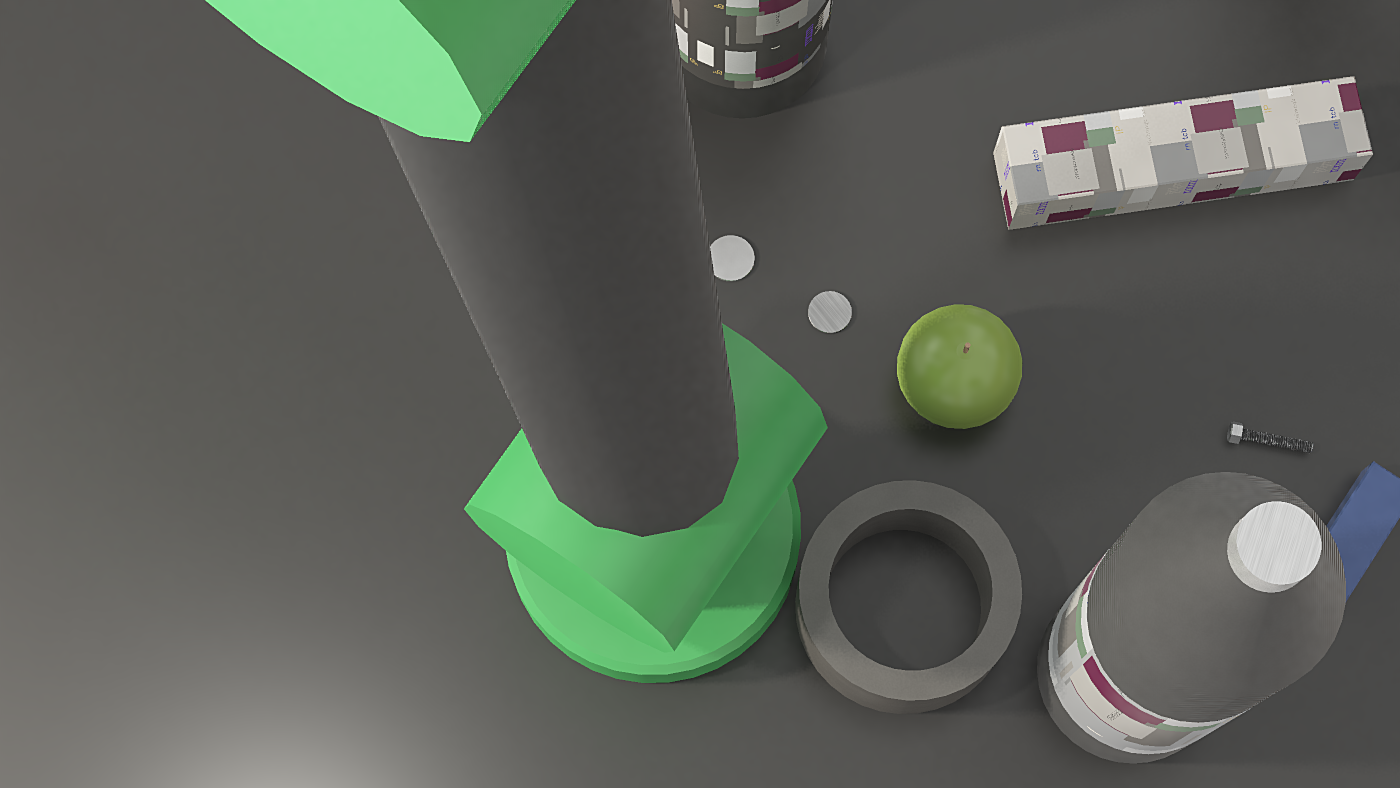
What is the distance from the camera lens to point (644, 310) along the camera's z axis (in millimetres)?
723

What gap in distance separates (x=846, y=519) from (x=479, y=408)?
0.195 meters

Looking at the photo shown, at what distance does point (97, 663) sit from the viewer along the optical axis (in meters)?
1.152

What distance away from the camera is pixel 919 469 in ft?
3.858

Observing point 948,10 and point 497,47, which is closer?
point 497,47

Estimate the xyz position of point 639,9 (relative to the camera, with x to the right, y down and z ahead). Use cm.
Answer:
(-1.4, -9.0, 56.3)

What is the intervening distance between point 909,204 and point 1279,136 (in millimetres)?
184

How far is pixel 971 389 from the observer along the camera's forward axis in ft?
3.719

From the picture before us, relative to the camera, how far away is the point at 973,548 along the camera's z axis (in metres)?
1.130

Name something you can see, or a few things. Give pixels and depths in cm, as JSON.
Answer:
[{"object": "bottle", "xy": [1192, 618], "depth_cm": 89.3}, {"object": "block", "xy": [1365, 520], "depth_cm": 114.6}]

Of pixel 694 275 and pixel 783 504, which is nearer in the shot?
pixel 694 275

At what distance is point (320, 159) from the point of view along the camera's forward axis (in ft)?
3.996

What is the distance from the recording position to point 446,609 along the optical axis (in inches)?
45.61

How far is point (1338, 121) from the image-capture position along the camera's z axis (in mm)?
1182

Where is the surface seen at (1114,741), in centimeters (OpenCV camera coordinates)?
(18.8, 15.7, 108.6)

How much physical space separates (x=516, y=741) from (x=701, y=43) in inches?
13.54

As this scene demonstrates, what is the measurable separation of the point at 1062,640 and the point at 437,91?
2.132 feet

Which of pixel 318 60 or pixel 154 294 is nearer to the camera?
pixel 318 60
